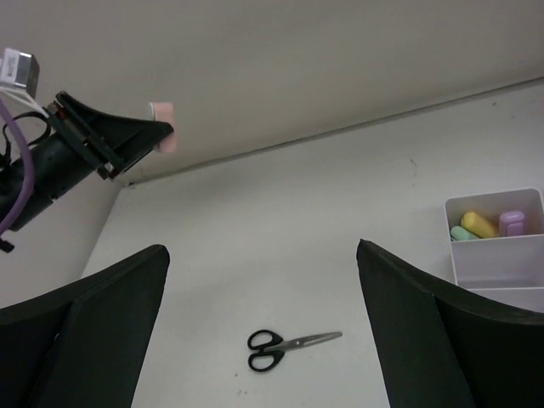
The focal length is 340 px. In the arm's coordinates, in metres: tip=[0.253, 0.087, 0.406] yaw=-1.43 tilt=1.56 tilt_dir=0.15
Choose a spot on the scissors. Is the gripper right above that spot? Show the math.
Scissors: pixel (274, 348)
Going straight down, the gripper lands at: (407, 395)
Gap right in the image: about -0.184 m
Gap up in the image: about 0.081 m
Image right, in the arm's axes = (cos(yaw), sin(yaw)) = (cos(-1.43), sin(-1.43)) = (0.140, -0.990)
Image up, in the arm's axes = (-sin(yaw), cos(yaw)) = (0.990, 0.140)
Move = gap right * image right + gap up * image up = -0.184 * (0.140, -0.990) + 0.081 * (0.990, 0.140) = (0.054, 0.193) m
New position = tip + move = (0.253, 0.087) + (0.054, 0.193) = (0.307, 0.280) m
Distance to move = sqrt(0.054^2 + 0.193^2) = 0.200 m
Lined up (within 0.02 m)? 0.200 >= 0.02, so no
